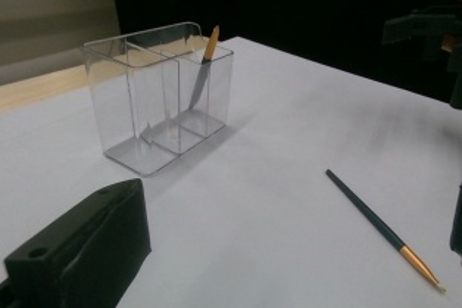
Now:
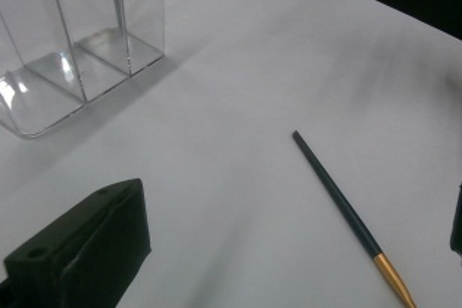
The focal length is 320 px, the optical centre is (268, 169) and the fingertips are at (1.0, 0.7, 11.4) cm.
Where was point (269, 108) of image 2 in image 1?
[306, 155]
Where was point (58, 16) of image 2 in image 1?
[162, 103]
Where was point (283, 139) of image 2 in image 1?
[319, 175]
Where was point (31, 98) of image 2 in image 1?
[147, 151]
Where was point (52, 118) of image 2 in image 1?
[159, 164]
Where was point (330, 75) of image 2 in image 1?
[349, 132]
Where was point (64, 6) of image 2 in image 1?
[166, 96]
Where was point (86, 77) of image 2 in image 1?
[177, 139]
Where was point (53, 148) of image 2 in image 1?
[161, 182]
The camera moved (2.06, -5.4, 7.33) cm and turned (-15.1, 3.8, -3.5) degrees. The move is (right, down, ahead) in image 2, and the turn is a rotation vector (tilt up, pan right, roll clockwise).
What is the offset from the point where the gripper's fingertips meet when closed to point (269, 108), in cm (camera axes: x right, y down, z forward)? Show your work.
In image 1: (306, 155)
Lens distortion: small
Corrected for the turn = (306, 155) rotated by (15.1, -3.8, 3.5) degrees = (289, 70)
Shift in y = 70 − 108 = -38 px
Pixels from centre = 70 − 169 = -99 px
Depth = (focal length × move down − pixels from centre × move ahead) / shift = (320 × (-5.4) − (-99) × 7.33) / (-38) = (-1728 − (-725.67)) / (-38) = -1002.33 / (-38) = 26.4 cm
Right of the camera = (x − centre x) × depth / focal length = (269 − 268) × 26.4 / 320 = 0.1 cm
Down from the camera = (y − centre y) × depth / focal length = (108 − 169) × 26.4 / 320 = -5.0 cm
From the fingertips = (right, down, depth) − fingertips = (0.1, -5.0, 26.4) − (1.0, 0.7, 11.4) = (-0.9, -5.7, 15.0) cm
Between the fingers? no
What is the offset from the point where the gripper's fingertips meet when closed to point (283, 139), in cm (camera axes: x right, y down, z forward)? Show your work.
In image 1: (319, 175)
Lens distortion: small
Corrected for the turn = (319, 175) rotated by (15.1, -3.8, 3.5) degrees = (301, 92)
Shift in y = 92 − 139 = -47 px
Pixels from centre = 92 − 169 = -77 px
Depth = (focal length × move down − pixels from centre × move ahead) / shift = (320 × (-5.4) − (-77) × 7.33) / (-47) = (-1728 − (-564.41)) / (-47) = -1163.59 / (-47) = 24.8 cm
Right of the camera = (x − centre x) × depth / focal length = (283 − 268) × 24.8 / 320 = 1.2 cm
Down from the camera = (y − centre y) × depth / focal length = (139 − 169) × 24.8 / 320 = -2.3 cm
From the fingertips = (right, down, depth) − fingertips = (1.2, -2.3, 24.8) − (1.0, 0.7, 11.4) = (0.2, -3.0, 13.4) cm
Between the fingers? no
